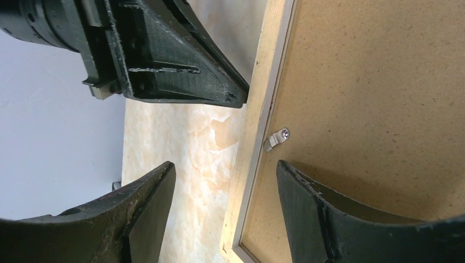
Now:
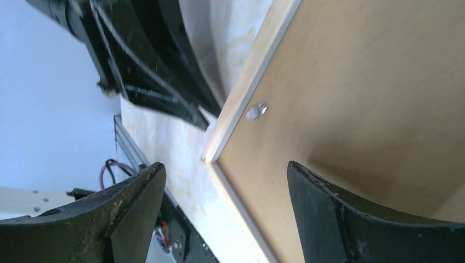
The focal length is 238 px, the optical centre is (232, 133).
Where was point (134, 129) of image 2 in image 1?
hidden
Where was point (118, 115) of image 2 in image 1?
[118, 182]
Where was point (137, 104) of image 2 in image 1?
moved
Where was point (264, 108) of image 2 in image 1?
moved
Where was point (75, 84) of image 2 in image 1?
[76, 150]
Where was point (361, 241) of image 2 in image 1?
on the gripper
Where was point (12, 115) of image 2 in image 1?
[0, 185]
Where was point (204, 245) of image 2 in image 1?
out of view
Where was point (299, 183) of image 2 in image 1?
on the gripper
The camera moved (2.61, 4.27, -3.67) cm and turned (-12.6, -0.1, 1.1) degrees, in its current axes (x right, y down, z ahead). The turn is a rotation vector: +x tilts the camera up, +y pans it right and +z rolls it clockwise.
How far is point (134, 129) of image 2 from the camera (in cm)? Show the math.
Match in image 1: hidden, so can't triangulate
Estimated depth: about 49.9 cm
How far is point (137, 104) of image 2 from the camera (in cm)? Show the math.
Match in image 1: it moved, so can't triangulate
Estimated depth: about 22.4 cm
